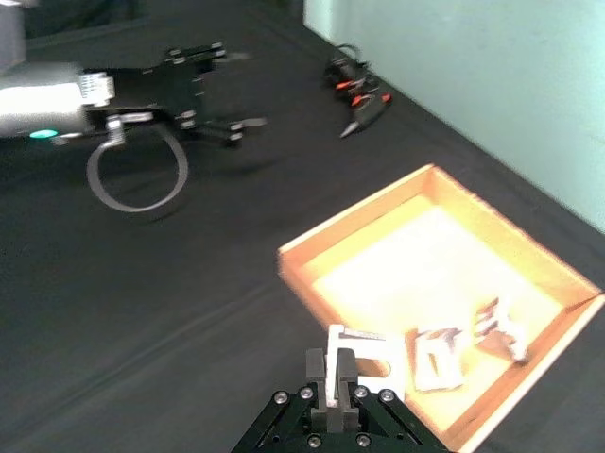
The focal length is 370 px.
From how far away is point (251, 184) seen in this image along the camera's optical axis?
0.422 meters

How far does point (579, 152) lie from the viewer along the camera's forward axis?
2.123 ft

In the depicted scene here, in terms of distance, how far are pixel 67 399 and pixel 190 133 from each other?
230 mm

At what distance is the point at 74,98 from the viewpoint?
0.290 meters

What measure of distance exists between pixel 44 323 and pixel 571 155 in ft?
2.649

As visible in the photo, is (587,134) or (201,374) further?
(587,134)

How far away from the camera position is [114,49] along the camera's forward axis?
58.6 cm

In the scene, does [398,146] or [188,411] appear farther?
[398,146]

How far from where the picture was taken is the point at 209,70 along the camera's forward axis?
0.364m

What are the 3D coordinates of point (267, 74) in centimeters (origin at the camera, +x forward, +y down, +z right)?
(57.1, -23.6, -5.3)

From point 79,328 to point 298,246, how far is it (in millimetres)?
194

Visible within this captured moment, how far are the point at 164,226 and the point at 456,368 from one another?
296mm

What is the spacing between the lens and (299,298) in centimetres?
33.6

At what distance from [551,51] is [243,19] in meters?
0.539

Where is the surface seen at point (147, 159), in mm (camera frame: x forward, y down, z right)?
(431, -78, -178)

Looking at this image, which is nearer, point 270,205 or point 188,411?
point 188,411

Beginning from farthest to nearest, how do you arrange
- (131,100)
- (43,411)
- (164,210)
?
1. (164,210)
2. (131,100)
3. (43,411)

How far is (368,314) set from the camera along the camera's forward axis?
332 millimetres

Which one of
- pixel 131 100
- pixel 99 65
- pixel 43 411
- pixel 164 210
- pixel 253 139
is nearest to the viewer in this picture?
pixel 43 411

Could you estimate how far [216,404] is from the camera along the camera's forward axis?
10.90 inches

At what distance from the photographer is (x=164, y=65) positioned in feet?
1.084

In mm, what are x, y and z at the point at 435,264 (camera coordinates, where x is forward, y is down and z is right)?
(370, 37, 133)

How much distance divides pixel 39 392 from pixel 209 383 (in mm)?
124
